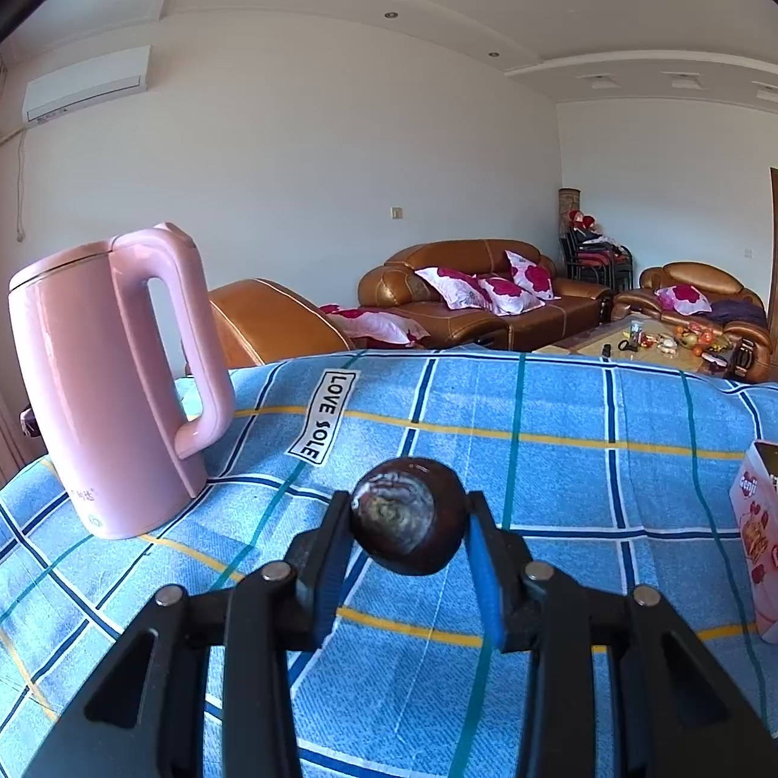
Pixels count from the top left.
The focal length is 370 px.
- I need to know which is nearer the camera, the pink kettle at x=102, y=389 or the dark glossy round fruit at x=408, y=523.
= dark glossy round fruit
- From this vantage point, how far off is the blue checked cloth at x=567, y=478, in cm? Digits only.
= 24.2
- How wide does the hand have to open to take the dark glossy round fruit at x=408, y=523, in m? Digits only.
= 0.037
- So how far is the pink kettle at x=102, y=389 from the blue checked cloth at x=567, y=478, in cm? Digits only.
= 33.2
